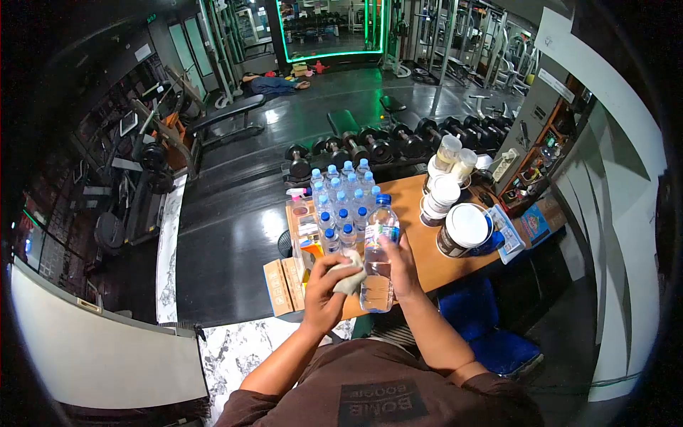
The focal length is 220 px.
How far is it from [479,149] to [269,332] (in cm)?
201.5

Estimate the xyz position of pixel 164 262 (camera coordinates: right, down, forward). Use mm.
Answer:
(-1831, 404, 1719)

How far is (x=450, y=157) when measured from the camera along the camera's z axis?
85.2cm

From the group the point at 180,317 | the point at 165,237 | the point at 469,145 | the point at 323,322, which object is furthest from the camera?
the point at 165,237

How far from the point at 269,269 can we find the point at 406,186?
37.84 inches

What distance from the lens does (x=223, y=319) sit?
1.499 meters

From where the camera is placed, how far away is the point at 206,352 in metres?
1.327

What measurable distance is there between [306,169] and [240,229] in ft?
4.012

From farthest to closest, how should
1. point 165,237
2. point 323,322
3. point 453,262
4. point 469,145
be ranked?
point 165,237 → point 469,145 → point 453,262 → point 323,322

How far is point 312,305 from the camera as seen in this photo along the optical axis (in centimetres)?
34.7

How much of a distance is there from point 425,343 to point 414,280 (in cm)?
14.4

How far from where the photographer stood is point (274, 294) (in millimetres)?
1256

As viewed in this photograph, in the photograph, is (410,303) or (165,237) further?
(165,237)

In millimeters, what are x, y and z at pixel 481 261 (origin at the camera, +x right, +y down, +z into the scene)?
(707, 184, 914)

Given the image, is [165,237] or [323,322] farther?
[165,237]

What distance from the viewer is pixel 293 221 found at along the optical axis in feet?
3.295

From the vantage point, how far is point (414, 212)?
1.035 m

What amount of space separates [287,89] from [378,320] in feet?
11.368

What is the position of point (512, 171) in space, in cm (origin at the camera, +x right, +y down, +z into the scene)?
(94.2, -28.8, 88.9)

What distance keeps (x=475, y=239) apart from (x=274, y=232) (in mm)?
1660

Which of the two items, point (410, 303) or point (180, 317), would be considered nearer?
point (410, 303)

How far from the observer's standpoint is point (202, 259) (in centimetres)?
178.0

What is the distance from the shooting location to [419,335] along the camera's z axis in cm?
37.2
